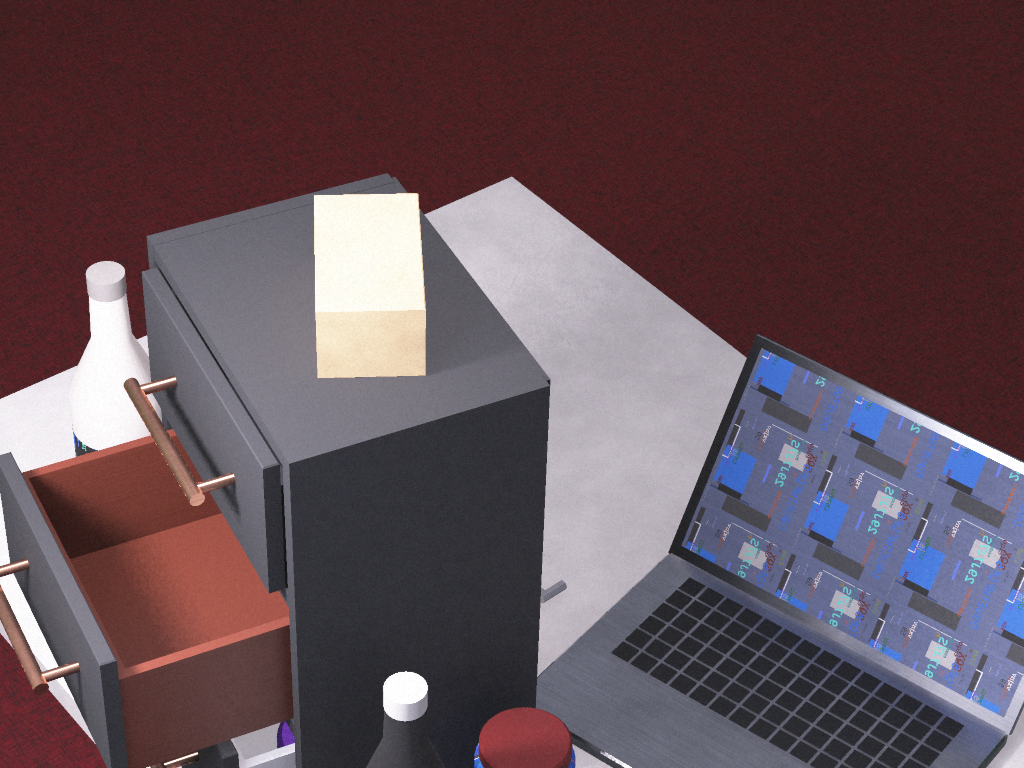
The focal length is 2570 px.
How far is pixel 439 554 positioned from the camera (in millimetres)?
1774

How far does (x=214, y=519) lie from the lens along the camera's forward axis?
199.2 centimetres

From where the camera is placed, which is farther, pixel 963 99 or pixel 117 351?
pixel 963 99

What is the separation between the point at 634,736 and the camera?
2011 mm

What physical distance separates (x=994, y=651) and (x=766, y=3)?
229.1 centimetres

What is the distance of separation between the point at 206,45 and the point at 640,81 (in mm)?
682

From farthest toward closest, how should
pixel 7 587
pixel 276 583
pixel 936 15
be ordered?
pixel 936 15
pixel 7 587
pixel 276 583

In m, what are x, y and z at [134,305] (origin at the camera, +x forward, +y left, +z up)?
(3.527, 0.518, 0.108)

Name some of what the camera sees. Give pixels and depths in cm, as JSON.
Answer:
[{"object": "laptop", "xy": [816, 595], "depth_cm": 210.3}]

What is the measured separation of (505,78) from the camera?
3.978 m

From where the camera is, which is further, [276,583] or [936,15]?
[936,15]

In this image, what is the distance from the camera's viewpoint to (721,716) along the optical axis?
202.9cm

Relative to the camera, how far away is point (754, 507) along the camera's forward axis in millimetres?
2130

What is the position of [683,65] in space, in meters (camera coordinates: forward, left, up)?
(4.018, -0.268, 0.498)

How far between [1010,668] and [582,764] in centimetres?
34.5

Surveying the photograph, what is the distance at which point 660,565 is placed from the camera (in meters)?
2.157

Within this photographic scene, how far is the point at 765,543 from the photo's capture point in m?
2.125

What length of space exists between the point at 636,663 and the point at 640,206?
1.733 m
